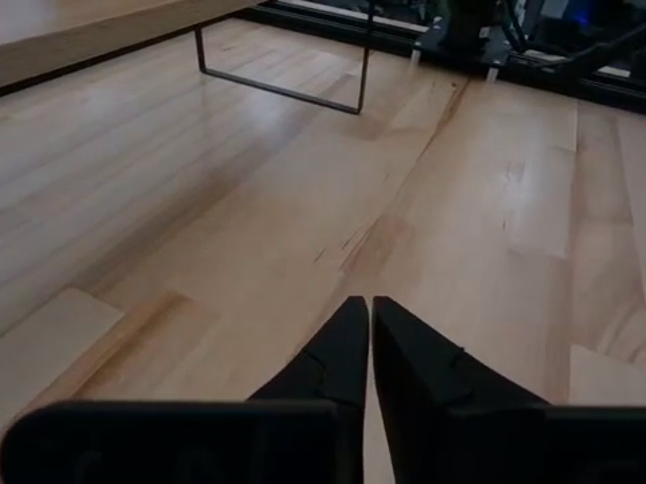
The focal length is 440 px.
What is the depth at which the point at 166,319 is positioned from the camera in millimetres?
244

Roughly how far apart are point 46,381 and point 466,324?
0.743 ft

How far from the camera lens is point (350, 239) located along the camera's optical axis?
31.1 cm

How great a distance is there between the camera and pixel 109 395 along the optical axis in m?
0.207

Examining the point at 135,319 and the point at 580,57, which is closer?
the point at 135,319

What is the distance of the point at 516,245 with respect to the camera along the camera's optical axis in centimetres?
32.3

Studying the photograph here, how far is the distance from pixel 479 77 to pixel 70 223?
544mm

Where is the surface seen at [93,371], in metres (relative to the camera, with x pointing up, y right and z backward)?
(-0.064, -0.113, -0.216)

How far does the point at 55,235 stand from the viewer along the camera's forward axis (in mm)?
286

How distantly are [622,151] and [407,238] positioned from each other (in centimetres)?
32.1

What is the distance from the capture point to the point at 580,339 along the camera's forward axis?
0.260m

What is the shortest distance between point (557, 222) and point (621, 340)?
0.119 m

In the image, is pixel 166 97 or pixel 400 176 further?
pixel 166 97

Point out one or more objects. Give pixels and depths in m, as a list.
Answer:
- table (47, 30): 0.149 m

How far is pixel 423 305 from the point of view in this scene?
0.270 metres

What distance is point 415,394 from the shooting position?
0.228 feet

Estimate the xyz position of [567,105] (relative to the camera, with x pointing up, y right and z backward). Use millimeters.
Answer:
(178, 318, -557)

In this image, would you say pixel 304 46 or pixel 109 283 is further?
pixel 304 46
